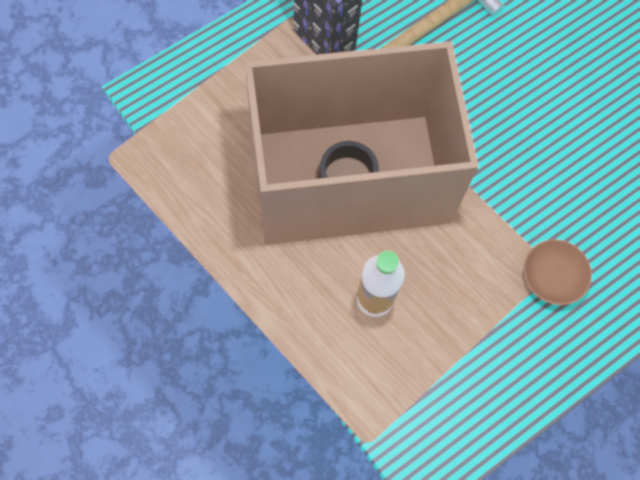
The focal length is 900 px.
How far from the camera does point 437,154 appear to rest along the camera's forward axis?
1439mm

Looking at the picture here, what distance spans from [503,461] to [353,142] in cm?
53.7

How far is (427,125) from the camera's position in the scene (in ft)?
4.884

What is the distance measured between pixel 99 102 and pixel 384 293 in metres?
1.343

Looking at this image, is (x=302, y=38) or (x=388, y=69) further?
(x=302, y=38)

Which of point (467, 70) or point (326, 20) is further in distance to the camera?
point (467, 70)

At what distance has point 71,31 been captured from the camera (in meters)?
2.415

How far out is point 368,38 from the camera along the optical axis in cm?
155.4

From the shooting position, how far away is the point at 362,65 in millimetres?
1312

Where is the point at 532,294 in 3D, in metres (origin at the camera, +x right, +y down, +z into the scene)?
(0.333, 0.085, 1.410)

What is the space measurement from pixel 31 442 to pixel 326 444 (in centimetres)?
67.4

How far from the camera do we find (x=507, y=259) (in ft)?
4.675

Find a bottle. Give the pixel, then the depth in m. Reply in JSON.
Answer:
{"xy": [380, 284], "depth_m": 1.252}

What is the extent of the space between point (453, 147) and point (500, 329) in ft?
0.961

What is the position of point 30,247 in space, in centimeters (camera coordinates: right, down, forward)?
(-71.0, 1.8, 220.9)

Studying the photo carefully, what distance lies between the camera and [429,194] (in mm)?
1307

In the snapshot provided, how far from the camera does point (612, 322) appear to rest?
4.590ft

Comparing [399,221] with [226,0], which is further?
[226,0]
